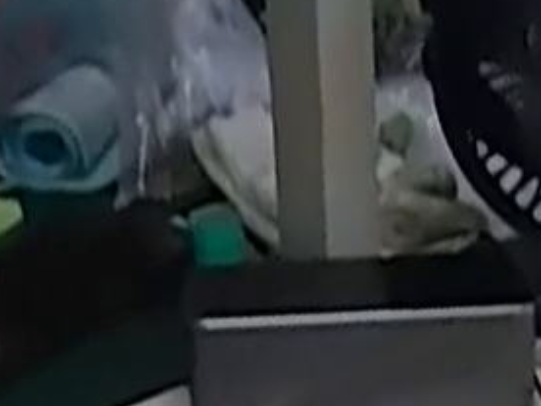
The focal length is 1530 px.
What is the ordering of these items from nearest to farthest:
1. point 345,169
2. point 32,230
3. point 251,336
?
point 251,336
point 345,169
point 32,230

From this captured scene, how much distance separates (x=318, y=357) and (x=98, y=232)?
273 millimetres

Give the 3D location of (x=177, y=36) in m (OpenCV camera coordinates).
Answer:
(-0.052, -0.092, 0.848)

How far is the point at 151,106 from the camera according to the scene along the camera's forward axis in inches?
32.37

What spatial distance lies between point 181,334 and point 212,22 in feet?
0.972

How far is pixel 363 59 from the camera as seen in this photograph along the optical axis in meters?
0.626

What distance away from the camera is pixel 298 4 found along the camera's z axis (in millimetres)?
572

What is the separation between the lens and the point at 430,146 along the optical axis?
82.5 centimetres

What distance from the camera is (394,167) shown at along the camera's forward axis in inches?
31.98

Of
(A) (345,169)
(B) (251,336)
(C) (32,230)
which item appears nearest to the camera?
(B) (251,336)

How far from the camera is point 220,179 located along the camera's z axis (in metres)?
0.808

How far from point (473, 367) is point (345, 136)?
4.47 inches

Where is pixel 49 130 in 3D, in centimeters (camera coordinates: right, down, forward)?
(-12.4, -4.1, 85.9)

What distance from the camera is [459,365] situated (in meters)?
0.583

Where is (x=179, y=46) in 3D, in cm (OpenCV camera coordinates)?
(-5.1, -8.7, 84.9)

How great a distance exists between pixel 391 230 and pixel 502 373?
16.4cm

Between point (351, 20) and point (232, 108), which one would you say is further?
point (232, 108)

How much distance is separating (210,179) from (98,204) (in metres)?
0.063

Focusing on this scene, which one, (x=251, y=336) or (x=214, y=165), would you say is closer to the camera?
(x=251, y=336)

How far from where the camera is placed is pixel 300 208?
628 mm

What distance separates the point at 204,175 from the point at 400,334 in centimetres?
26.7

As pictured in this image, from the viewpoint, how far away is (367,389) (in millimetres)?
584
